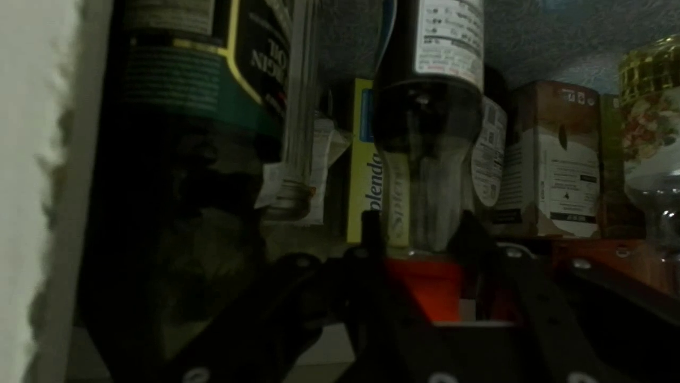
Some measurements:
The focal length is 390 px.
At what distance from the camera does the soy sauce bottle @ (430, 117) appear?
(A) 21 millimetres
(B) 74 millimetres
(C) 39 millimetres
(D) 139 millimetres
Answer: (D) 139 millimetres
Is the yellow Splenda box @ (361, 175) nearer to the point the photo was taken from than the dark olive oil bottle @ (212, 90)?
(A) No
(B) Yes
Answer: (A) No
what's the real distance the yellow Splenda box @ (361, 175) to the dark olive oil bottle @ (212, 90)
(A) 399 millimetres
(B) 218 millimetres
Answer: (B) 218 millimetres
